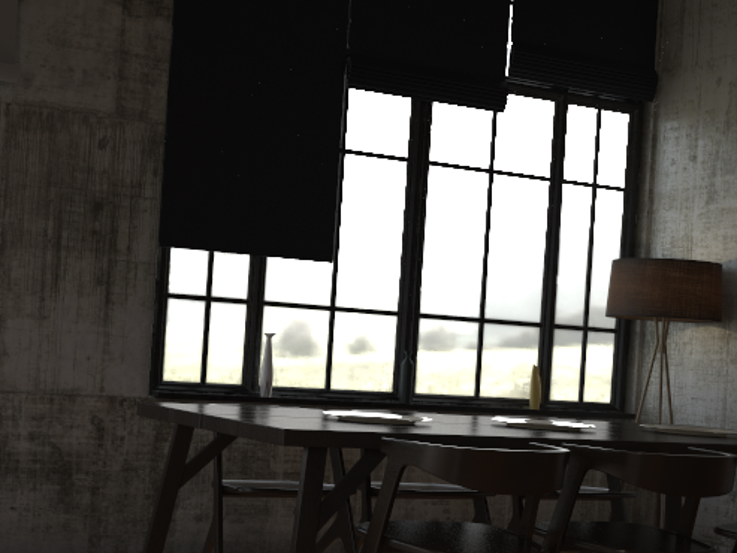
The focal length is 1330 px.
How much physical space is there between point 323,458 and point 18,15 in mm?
3594

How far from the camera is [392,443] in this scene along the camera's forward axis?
17.3 feet

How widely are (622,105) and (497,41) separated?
1208 mm

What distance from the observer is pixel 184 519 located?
26.3 feet

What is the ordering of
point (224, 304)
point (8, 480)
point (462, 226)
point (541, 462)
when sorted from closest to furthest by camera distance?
point (541, 462) < point (8, 480) < point (224, 304) < point (462, 226)

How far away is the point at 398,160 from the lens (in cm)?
898

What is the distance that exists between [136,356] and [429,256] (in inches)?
89.1

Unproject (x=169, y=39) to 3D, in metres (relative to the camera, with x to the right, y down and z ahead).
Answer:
(-1.21, -1.44, 8.04)

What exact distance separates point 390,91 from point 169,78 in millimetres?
1544

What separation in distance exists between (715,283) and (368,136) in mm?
2460

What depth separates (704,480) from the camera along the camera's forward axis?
5.62 meters

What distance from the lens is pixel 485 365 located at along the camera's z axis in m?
9.34

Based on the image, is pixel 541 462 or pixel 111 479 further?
pixel 111 479

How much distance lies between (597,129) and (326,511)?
521cm

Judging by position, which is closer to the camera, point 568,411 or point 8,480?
point 8,480

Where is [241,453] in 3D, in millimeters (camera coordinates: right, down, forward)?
(-795, 1111, 8239)

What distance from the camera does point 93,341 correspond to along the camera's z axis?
775 centimetres

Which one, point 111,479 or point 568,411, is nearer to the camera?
point 111,479

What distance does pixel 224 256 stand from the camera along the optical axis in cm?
832

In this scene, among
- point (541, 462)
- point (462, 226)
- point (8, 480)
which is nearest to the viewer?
point (541, 462)

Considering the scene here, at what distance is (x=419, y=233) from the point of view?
29.6ft

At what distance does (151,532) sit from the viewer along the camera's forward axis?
655 cm

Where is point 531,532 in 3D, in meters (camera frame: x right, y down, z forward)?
(0.68, 1.08, 5.65)
